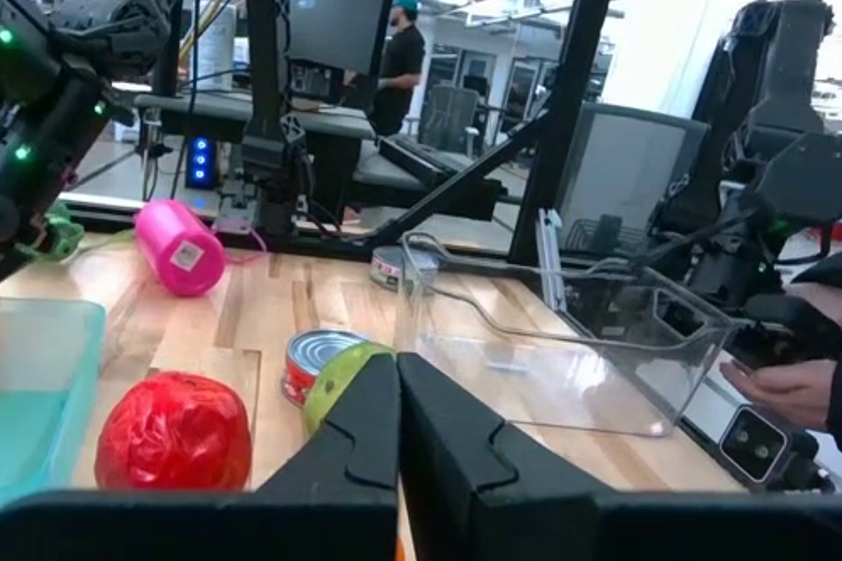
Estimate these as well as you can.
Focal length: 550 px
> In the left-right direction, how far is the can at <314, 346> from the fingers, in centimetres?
left: 3.8 centimetres
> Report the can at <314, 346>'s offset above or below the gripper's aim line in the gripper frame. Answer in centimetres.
down: 14.7 centimetres
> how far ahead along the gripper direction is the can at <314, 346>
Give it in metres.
about 0.301 metres
